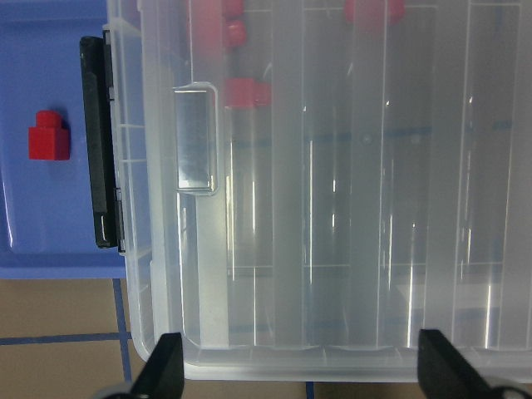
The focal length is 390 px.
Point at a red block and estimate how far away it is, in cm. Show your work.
Location: (48, 140)
Edge pixels: (49, 110), (49, 160)
Size in pixels = 160 - 110 = 50 px
Actual size: about 5.9 cm
Distance = focal length * actual size / size in pixels = 390 * 5.9 / 50 = 46.0 cm
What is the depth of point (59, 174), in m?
0.479
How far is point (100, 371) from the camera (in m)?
0.513
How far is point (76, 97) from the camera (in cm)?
46.7
